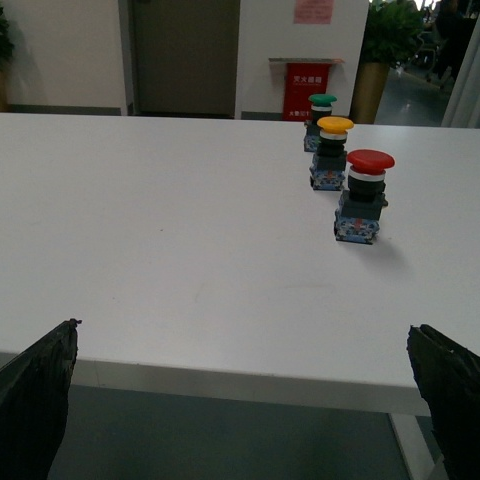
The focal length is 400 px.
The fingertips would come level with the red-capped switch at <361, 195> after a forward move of 0.231 meters.
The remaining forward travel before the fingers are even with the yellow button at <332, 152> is 0.352 meters.
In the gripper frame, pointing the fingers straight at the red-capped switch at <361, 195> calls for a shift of 0.122 meters to the right and 0.060 meters down.
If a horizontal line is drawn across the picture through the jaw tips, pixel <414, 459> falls below it.
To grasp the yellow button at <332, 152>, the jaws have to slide right.
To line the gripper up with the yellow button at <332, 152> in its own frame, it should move 0.131 meters to the right and 0.060 meters down.
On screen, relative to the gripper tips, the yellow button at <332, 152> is higher.
